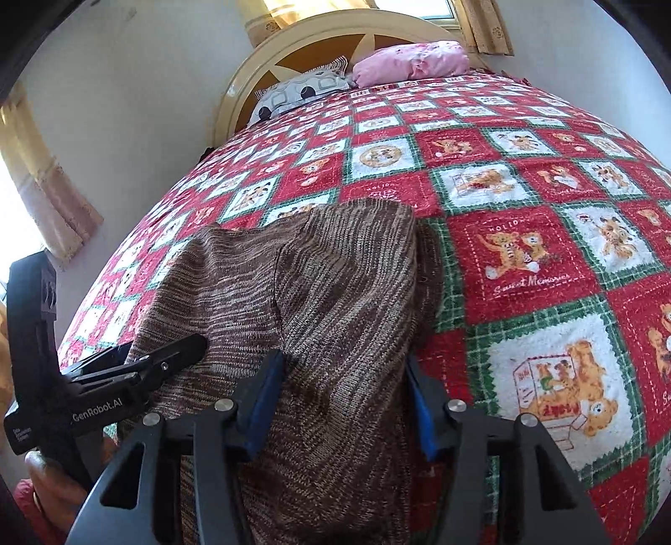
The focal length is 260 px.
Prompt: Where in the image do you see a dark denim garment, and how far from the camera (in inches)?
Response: Not visible

Prompt: Measure how far the spot at (x=190, y=154) and the spot at (x=198, y=136) are from each other. (Unit: inches) Digits only.
Response: 7.3

Prompt: Let me know the depth of the garment seen at (x=335, y=293). (Unit: inches) Digits only.
Response: 4.7

Prompt: Could you check if the spot at (x=370, y=484) is closer to the camera than 1 inch?
Response: No

